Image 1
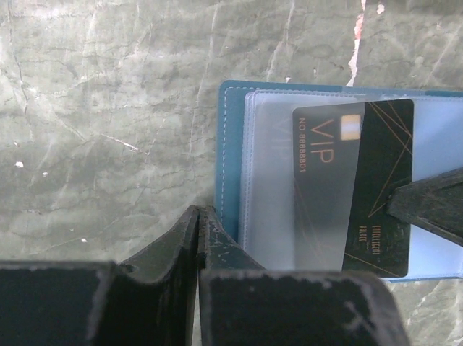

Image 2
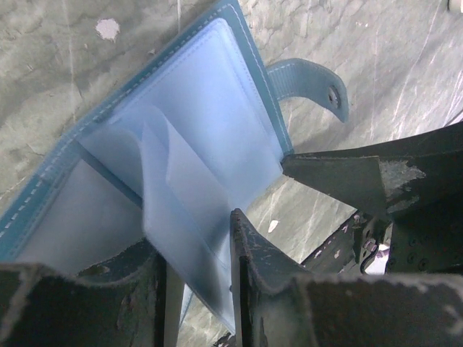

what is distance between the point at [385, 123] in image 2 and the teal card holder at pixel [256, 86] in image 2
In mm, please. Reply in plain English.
Around 169 millimeters.
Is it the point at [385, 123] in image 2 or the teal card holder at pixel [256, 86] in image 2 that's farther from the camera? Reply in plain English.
The point at [385, 123] in image 2 is the more distant one.
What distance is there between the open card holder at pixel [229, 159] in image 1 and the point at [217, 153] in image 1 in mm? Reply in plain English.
Roughly 6 millimeters.
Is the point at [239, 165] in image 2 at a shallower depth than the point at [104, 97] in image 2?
no
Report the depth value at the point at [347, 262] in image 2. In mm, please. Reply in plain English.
Roughly 339 millimeters from the viewpoint.
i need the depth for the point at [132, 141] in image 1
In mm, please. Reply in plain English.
It's 138 millimeters away.
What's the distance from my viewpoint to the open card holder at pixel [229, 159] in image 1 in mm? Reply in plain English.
Around 147 millimeters.
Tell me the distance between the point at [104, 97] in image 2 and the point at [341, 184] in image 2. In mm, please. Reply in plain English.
Close to 131 millimeters.
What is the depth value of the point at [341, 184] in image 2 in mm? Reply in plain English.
Roughly 178 millimeters from the viewpoint.
